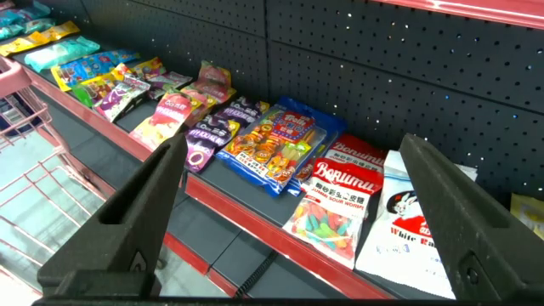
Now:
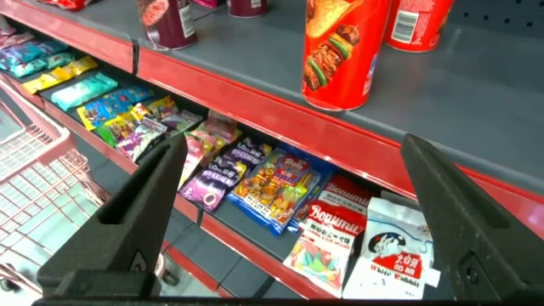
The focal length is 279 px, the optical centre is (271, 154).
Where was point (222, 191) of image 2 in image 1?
[211, 150]
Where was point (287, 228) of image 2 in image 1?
[288, 190]
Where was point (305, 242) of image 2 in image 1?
[309, 204]
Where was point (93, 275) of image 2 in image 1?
on the gripper
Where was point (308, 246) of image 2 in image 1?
[313, 209]
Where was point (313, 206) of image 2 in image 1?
[318, 164]
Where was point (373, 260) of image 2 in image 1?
[393, 222]
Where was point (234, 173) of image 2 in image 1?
[225, 132]
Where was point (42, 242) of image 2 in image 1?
[18, 223]
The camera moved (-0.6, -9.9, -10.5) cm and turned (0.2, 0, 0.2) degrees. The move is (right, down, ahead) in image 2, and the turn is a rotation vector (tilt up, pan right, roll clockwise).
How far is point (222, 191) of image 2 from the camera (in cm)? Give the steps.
Same point in image 1: (211, 150)
Lens distortion: small
Without the rotation = (211, 150) rotated by (-0.2, 0, -0.2) degrees = (211, 151)
Disparity in y = 151 - 191 = -40 px
Pixels from centre = 151 - 154 = -3 px
Depth = (focal length * move down - pixels from centre * move ahead) / disparity = (279 * (-9.9) - (-3) * (-10.5)) / (-40) = (-2762.1 - 31.5) / (-40) = -2793.6 / (-40) = 69.8 cm
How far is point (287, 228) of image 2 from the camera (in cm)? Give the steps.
Same point in image 1: (288, 190)
Lens distortion: small
Without the rotation = (288, 190) rotated by (-0.2, 0, -0.2) degrees = (288, 191)
Disparity in y = 191 - 228 = -37 px
Pixels from centre = 191 - 154 = 37 px
Depth = (focal length * move down - pixels from centre * move ahead) / disparity = (279 * (-9.9) - 37 * (-10.5)) / (-37) = (-2762.1 - (-388.5)) / (-37) = -2373.6 / (-37) = 64.2 cm
